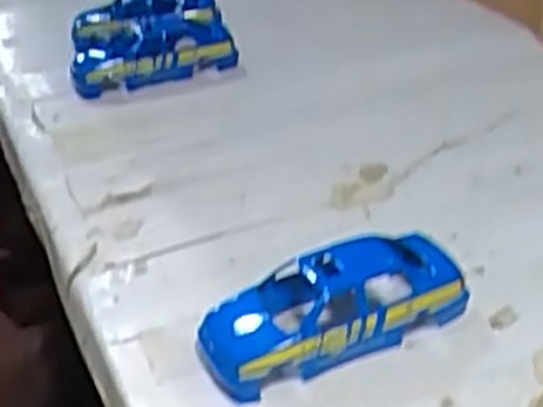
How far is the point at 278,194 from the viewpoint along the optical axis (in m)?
0.545

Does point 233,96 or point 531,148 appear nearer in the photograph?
point 531,148

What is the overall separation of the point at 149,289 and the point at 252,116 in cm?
18.4

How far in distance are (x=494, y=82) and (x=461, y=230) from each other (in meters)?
0.176

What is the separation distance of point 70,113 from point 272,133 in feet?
0.538

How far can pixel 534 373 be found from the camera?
1.350 feet

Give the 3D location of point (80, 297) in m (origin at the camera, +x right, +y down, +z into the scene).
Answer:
(-0.102, 0.050, 0.490)

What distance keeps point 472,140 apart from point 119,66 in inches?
10.82

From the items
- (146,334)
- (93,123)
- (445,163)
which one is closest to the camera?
(146,334)

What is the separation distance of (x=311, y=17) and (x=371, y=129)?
189 millimetres

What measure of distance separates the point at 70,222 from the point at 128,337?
0.366 ft

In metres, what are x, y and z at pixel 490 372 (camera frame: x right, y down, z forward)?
(0.099, 0.076, 0.414)

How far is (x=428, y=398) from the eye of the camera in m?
0.402

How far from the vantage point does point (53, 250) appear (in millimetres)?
538

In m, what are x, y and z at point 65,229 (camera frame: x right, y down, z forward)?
(-0.122, 0.015, 0.539)

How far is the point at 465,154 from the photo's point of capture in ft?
1.894

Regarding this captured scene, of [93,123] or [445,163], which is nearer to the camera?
[445,163]

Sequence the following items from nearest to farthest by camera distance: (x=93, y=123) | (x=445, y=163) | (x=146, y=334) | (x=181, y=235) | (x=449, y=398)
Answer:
1. (x=449, y=398)
2. (x=146, y=334)
3. (x=181, y=235)
4. (x=445, y=163)
5. (x=93, y=123)

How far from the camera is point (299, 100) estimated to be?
0.653 m

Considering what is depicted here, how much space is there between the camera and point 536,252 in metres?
0.485

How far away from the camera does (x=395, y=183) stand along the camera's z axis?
0.556 metres

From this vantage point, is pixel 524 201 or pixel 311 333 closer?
pixel 311 333

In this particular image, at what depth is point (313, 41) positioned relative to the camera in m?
0.728
